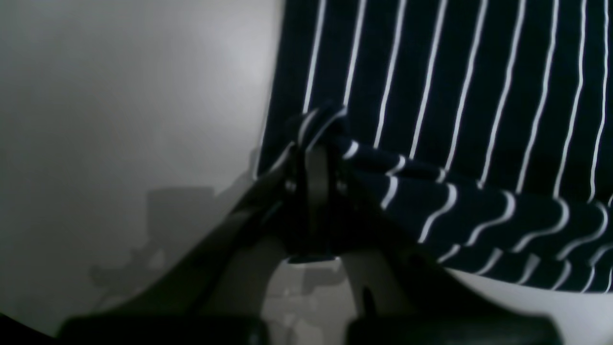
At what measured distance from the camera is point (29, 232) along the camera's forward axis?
0.18m

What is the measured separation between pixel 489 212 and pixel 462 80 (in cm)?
8.7

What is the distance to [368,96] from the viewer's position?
159 millimetres

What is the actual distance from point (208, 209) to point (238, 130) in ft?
0.19

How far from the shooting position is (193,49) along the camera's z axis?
0.17 m

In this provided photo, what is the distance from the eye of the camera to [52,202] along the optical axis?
0.592 ft

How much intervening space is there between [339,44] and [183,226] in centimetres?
15.6

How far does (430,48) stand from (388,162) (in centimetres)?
7.4

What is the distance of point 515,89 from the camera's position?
0.17 metres

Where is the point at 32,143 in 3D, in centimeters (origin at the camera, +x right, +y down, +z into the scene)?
(-19.4, -2.2, 17.7)

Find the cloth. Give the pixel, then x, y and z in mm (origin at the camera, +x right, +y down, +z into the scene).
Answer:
(431,201), at (75, 16, 162)

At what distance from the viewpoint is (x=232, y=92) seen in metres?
0.17

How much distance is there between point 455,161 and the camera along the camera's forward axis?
0.17 meters

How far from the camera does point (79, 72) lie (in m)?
0.17

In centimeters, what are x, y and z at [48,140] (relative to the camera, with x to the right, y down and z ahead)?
(-18.1, -2.4, 17.6)
